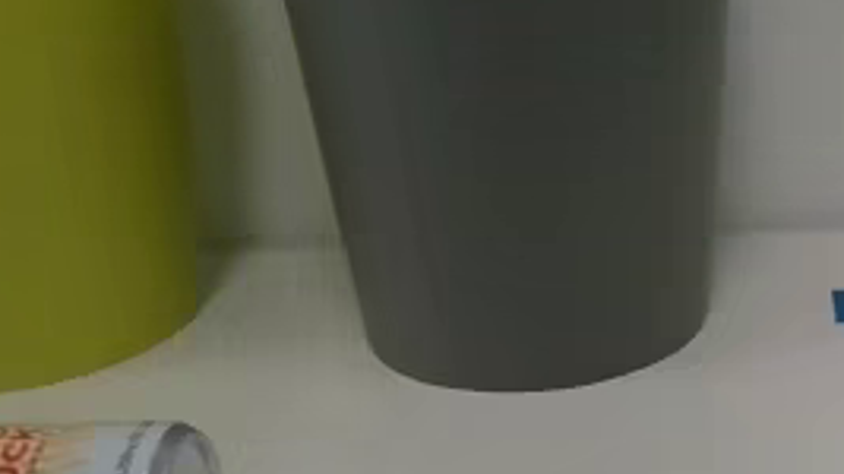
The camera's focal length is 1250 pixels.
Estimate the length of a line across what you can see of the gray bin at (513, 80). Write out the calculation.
Actual size ≈ 16.9 cm
Edges: (310, 108), (726, 82)
Size in the image = √((726 − 310)² + (108 − 82)²) = 417 px
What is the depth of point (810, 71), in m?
0.63
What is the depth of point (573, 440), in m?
0.47
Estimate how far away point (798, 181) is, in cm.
65.8
